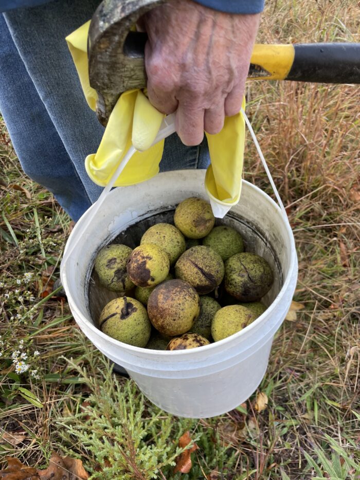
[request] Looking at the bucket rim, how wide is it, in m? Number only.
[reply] 0.219
